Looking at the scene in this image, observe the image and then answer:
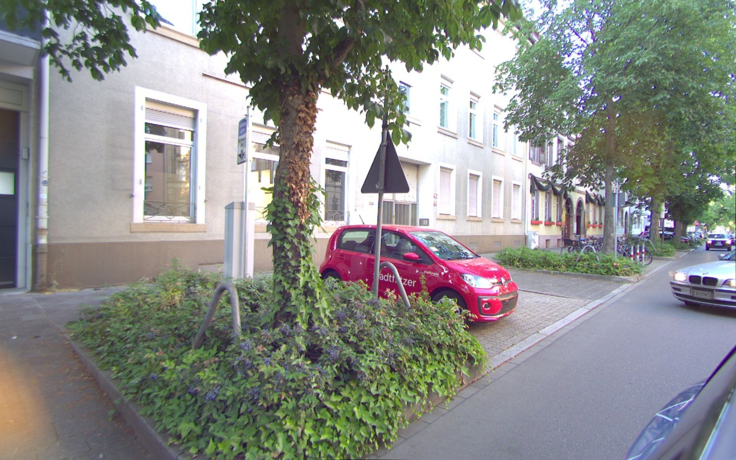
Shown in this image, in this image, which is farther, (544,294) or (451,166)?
(451,166)

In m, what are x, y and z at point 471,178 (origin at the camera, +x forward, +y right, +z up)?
(17.77, 5.06, 2.12)

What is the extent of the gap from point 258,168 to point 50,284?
1114cm

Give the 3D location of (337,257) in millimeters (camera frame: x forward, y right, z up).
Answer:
(7031, -466, -560)

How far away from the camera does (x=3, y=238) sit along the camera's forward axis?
6.67 metres

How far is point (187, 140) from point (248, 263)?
3.05m

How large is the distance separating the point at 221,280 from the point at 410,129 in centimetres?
395

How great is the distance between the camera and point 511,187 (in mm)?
20718

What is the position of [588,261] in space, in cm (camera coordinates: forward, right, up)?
(1182, 701, -106)

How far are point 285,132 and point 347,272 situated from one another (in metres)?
3.90

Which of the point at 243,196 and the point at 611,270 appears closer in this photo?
the point at 611,270

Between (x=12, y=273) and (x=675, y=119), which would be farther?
(x=675, y=119)

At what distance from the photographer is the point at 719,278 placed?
6.83 m

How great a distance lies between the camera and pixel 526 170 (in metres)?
22.3

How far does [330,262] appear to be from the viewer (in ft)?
23.3

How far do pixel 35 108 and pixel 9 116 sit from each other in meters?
0.70

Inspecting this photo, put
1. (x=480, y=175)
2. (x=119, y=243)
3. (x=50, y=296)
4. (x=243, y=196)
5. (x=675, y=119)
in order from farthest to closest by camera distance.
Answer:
(x=243, y=196), (x=480, y=175), (x=675, y=119), (x=119, y=243), (x=50, y=296)

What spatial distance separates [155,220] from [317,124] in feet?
20.4

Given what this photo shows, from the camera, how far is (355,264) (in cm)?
674

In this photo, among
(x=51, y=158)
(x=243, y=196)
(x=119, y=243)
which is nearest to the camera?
(x=51, y=158)

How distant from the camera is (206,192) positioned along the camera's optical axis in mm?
8654

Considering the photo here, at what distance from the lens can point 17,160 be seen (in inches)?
268

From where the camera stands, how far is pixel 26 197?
6799mm
